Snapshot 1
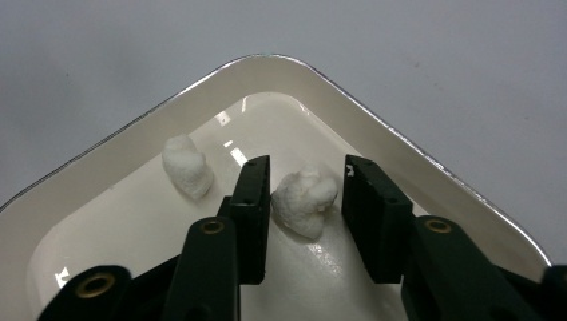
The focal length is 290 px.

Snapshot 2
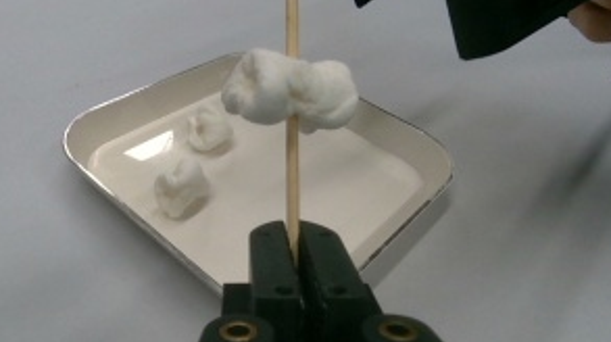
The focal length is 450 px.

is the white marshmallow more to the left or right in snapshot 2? left
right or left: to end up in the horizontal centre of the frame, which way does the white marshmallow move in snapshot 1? right
